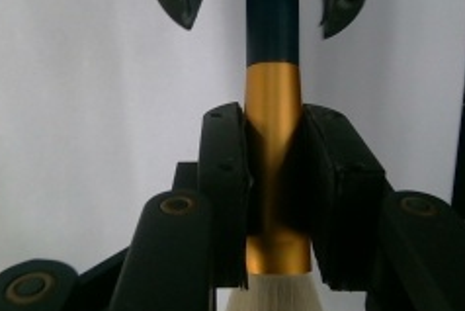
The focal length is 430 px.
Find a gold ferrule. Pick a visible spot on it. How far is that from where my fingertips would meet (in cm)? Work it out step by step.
Where the fingertips would meet: at (266, 144), depth ≈ 11.2 cm
Gold ferrule: at (276, 241), depth ≈ 8.1 cm
Ahead = object depth − fingertip depth = 8.1 − 11.2 = -3.1 cm
Right of the fingertips ≈ -0.1 cm
Down from the fingertips ≈ 1.8 cm
Total distance = √(ahead² + right² + down²) = √((-3.1)² + (-0.1)² + 1.8²) = 3.6 cm
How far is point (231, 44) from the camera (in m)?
0.190
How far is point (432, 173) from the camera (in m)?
0.228
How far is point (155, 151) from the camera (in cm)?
20.3
